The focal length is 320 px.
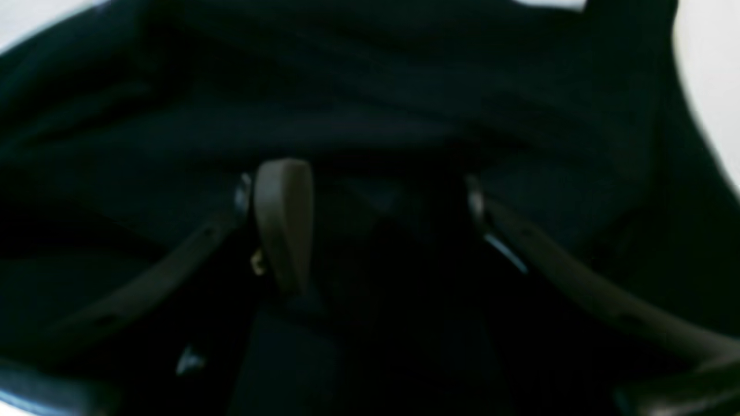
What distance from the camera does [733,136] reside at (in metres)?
0.130

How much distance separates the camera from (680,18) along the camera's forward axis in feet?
0.480

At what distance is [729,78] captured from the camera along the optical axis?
0.139 m

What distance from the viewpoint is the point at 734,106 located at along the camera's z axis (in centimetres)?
13.6

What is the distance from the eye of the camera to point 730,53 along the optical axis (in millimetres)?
141

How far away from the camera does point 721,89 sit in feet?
0.452
